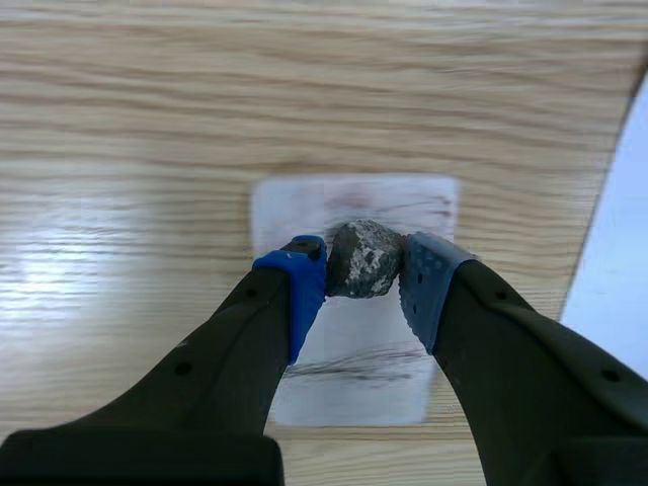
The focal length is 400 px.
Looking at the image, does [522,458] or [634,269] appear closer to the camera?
[522,458]

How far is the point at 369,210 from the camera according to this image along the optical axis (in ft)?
0.384

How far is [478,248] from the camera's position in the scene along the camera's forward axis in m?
0.137

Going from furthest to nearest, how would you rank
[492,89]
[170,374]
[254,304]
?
[492,89] > [254,304] > [170,374]

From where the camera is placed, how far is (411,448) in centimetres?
18.2

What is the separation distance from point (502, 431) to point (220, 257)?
0.098 m

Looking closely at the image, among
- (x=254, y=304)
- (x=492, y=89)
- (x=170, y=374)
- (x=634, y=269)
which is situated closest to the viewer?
(x=170, y=374)

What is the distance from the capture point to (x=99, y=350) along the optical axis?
0.154m

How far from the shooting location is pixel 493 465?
0.091 meters

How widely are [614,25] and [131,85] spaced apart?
0.445 ft

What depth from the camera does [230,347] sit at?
0.077 meters

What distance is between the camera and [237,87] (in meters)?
0.114

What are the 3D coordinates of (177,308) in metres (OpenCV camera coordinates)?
(-0.055, 0.021, 0.146)

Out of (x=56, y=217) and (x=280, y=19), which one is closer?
(x=280, y=19)

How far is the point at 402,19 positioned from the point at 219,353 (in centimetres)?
9.7

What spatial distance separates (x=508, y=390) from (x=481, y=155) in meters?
0.071

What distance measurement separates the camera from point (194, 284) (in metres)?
0.142

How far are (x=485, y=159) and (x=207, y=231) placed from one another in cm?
9.3

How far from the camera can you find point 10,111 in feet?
0.379

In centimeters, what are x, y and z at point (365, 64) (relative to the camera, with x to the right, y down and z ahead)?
(1.1, -5.2, 11.2)

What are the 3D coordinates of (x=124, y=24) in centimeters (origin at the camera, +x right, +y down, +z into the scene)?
(-5.5, -6.1, 10.6)

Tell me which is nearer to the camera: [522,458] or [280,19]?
[522,458]

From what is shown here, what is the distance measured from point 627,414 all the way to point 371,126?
92mm
